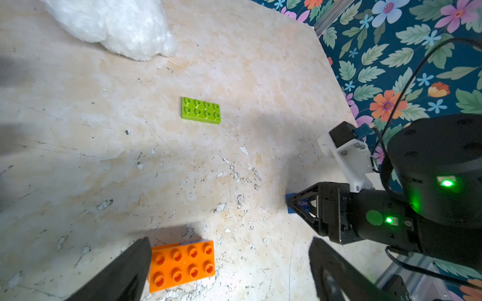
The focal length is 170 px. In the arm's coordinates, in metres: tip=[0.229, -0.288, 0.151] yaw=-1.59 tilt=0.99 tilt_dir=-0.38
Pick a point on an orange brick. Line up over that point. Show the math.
Orange brick: pixel (181, 262)
Where the gripper would land: (181, 240)
Offset right in the image ≈ -0.004 m
Offset up in the image ≈ -0.018 m
Image right, in the arm's axes = (cos(yaw), sin(yaw)) = (cos(-1.59), sin(-1.59)) = (-0.019, -1.000)
Image up, in the arm's axes = (-sin(yaw), cos(yaw)) = (1.000, -0.019)
Move = offset right × image right + offset up × image up = -0.004 × (-0.019, -1.000) + (-0.018) × (1.000, -0.019) = (-0.018, 0.004) m
Goal = tip + move = (0.229, -0.288) + (-0.018, 0.004) = (0.211, -0.284) m
Length of the move = √((-0.018)² + 0.004²) = 0.018 m
Lined up before the move (within 0.02 m)? 0.018 < 0.02, so yes
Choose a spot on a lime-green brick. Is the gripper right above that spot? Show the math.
Lime-green brick: pixel (198, 111)
Where the gripper would land: (181, 240)
Offset right in the image ≈ 0.004 m
Offset up in the image ≈ 0.172 m
Image right, in the arm's axes = (cos(yaw), sin(yaw)) = (cos(-1.59), sin(-1.59)) = (-0.019, -1.000)
Image up, in the arm's axes = (-sin(yaw), cos(yaw)) = (1.000, -0.019)
Move = offset right × image right + offset up × image up = 0.004 × (-0.019, -1.000) + 0.172 × (1.000, -0.019) = (0.172, -0.007) m
Goal = tip + move = (0.229, -0.288) + (0.172, -0.007) = (0.401, -0.295) m
Length of the move = √(0.172² + (-0.007)²) = 0.172 m
Lined up (within 0.02 m)? 0.172 ≥ 0.02, so no
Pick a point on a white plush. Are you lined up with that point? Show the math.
White plush: pixel (128, 24)
Where the gripper would land: (181, 240)
Offset right in the image ≈ -0.099 m
Offset up in the image ≈ 0.208 m
Image right, in the arm's axes = (cos(yaw), sin(yaw)) = (cos(-1.59), sin(-1.59)) = (-0.019, -1.000)
Image up, in the arm's axes = (-sin(yaw), cos(yaw)) = (1.000, -0.019)
Move = offset right × image right + offset up × image up = -0.099 × (-0.019, -1.000) + 0.208 × (1.000, -0.019) = (0.210, 0.095) m
Goal = tip + move = (0.229, -0.288) + (0.210, 0.095) = (0.439, -0.193) m
Length of the move = √(0.210² + 0.095²) = 0.230 m
Lined up (within 0.02 m)? 0.230 ≥ 0.02, so no
